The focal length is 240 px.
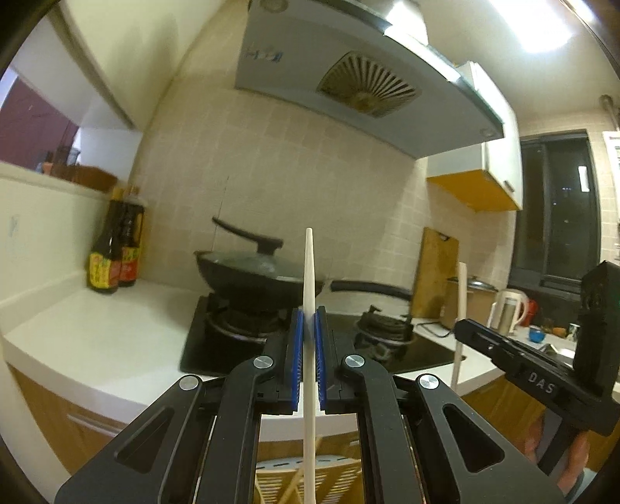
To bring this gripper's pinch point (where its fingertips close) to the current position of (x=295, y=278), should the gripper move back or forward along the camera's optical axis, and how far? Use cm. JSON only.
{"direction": "forward", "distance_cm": 31.8}

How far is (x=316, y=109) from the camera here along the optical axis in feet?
2.65

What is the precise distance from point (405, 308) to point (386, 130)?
83.9 cm

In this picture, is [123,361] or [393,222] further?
[393,222]

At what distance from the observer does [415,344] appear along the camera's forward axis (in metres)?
0.65

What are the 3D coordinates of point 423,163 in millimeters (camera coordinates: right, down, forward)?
(581, -481, 1052)

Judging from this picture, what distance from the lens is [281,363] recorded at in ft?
0.26

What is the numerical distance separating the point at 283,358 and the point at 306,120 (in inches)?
36.83

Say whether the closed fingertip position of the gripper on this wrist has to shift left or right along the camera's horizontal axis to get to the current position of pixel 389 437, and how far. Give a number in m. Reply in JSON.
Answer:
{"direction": "right", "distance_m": 0.020}

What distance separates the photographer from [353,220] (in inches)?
37.08

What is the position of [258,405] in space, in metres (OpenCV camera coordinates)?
(-0.016, 0.047, 0.063)

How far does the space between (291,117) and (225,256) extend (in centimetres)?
63.6

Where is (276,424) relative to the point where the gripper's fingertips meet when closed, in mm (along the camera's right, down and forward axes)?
(-44, 184, 124)

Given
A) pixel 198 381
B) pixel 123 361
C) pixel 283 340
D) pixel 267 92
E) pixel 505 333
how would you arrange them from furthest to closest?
pixel 505 333 > pixel 267 92 > pixel 123 361 > pixel 283 340 > pixel 198 381

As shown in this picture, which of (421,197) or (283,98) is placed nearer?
(283,98)

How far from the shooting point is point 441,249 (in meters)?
1.12

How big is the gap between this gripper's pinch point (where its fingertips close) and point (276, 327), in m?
0.43

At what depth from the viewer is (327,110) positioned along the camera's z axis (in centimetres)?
81.4

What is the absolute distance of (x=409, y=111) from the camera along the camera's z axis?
70.4cm

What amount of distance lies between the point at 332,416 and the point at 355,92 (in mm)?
871

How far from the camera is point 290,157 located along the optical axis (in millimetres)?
823

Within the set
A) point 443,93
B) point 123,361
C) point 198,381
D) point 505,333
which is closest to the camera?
point 198,381

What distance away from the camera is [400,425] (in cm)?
4.8

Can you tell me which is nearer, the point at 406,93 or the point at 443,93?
the point at 443,93

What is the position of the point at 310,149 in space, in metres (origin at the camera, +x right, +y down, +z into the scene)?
(0.002, -0.411, 0.844)

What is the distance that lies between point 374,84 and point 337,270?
0.71 metres

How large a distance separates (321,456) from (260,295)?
330 millimetres
